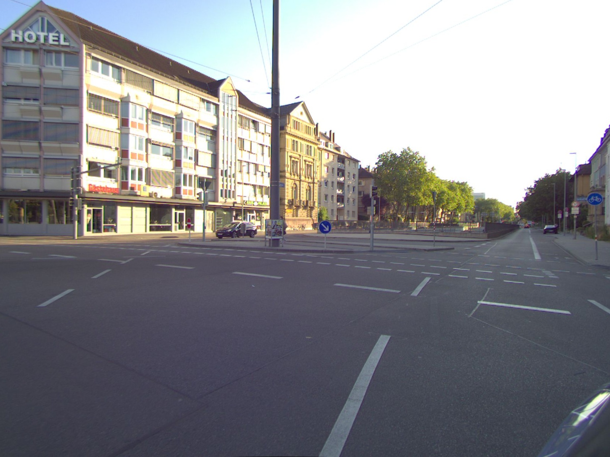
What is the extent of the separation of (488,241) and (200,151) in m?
32.0

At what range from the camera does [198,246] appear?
60.5 ft

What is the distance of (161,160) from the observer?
40.0m

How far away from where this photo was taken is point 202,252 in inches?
604

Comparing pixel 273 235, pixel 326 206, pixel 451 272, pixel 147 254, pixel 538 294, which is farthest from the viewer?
pixel 326 206

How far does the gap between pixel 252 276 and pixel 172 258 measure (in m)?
4.69

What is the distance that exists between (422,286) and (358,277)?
64.7 inches

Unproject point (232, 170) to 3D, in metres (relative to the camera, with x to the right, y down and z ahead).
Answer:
(-9.60, -7.32, 49.21)

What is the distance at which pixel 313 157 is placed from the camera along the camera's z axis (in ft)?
229

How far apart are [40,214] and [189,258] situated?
27188 millimetres

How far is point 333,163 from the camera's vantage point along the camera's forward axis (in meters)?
80.4

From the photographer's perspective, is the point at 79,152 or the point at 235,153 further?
the point at 235,153

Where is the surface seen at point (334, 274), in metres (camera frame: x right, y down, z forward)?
(0.78, 1.18, 10.25)

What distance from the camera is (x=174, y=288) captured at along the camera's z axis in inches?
304

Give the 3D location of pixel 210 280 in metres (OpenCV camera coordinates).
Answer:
(-2.22, 1.18, 8.72)

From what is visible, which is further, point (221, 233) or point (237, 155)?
point (237, 155)

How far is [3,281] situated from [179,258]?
5470 mm

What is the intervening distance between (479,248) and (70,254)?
2137 centimetres

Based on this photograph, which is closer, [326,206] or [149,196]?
[149,196]

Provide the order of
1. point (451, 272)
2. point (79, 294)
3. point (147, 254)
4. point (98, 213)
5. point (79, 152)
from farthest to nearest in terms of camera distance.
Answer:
point (98, 213) > point (79, 152) > point (147, 254) > point (451, 272) > point (79, 294)

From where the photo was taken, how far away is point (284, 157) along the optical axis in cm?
6188

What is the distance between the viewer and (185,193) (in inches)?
1675

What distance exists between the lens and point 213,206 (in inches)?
1858
